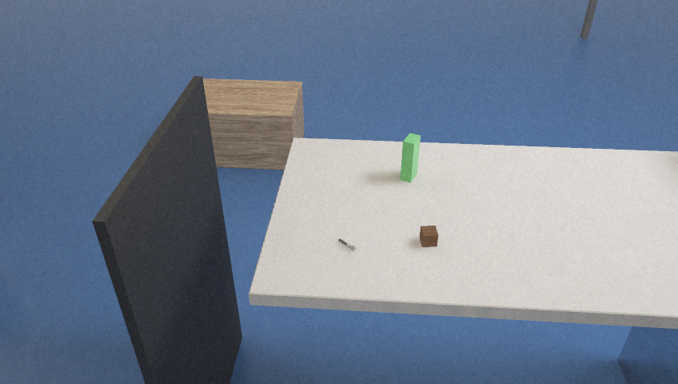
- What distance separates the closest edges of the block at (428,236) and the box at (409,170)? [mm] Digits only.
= 180
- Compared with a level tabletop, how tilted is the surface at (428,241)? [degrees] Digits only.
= 90
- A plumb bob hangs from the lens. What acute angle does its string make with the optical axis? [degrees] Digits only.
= 55
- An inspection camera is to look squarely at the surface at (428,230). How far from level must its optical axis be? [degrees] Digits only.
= 90
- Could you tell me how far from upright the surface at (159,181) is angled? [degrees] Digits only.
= 0
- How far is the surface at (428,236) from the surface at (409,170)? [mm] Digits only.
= 210
